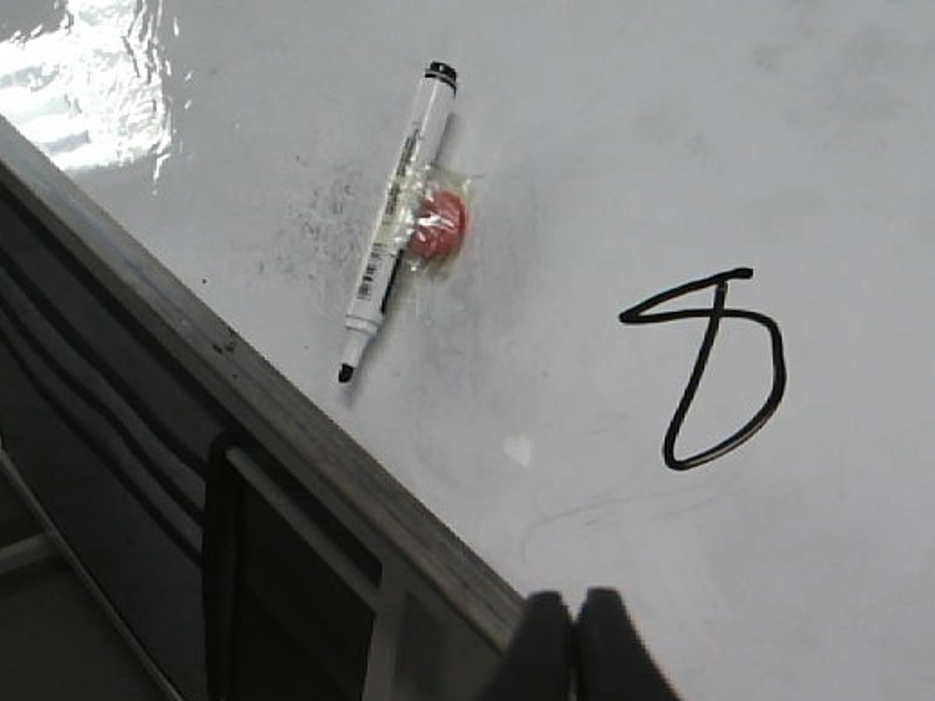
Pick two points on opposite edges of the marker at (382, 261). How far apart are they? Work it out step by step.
Actual span ≈ 14.0 cm
Opposite edges: (345, 381), (445, 63)
Span in the image = √((445 - 345)² + (381 - 63)²) = 333 px
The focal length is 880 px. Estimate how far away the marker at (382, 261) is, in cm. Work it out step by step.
Depth = focal length × actual span / span in the image = 880 × 14.0 / 333 = 37.0 cm
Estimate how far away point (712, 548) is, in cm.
29.7
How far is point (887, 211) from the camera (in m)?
0.30
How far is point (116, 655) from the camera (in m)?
1.15
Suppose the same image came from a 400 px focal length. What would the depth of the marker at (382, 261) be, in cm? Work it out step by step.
Depth = focal length × actual span / span in the image = 400 × 14.0 / 333 = 16.8 cm
